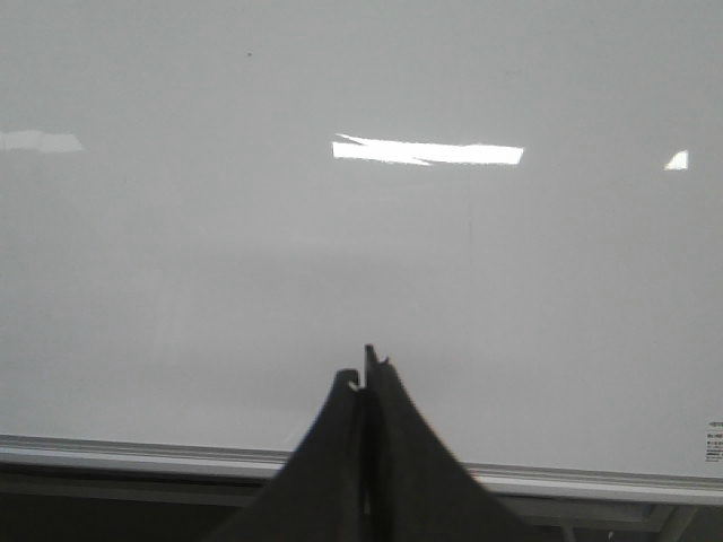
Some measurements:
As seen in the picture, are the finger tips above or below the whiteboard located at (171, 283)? below
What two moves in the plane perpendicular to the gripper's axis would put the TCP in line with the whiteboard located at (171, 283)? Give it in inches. 4.9 in left and 2.8 in down
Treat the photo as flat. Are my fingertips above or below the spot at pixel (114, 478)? above
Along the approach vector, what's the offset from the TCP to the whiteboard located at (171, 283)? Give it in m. 0.230 m
